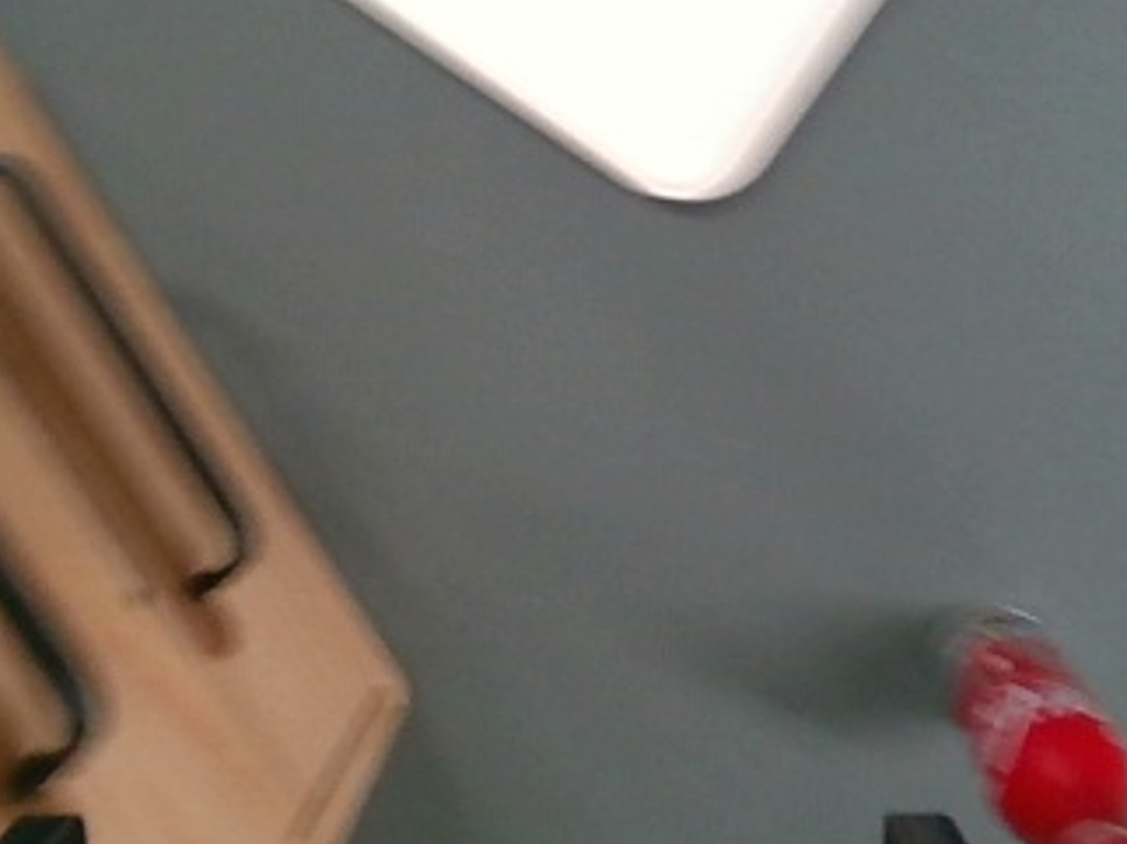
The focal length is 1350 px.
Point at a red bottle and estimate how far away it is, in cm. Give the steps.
Pixel: (1065, 779)
Edges: (1006, 817), (1118, 733)
Size in pixels = √((1118 − 1006)² + (817 − 733)²) = 140 px
Real size ≈ 5.2 cm
Depth = focal length × real size / size in pixels = 1350 × 5.2 / 140 = 50.1 cm
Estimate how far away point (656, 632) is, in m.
0.591
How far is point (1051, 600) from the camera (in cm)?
57.6
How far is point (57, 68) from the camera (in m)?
0.567
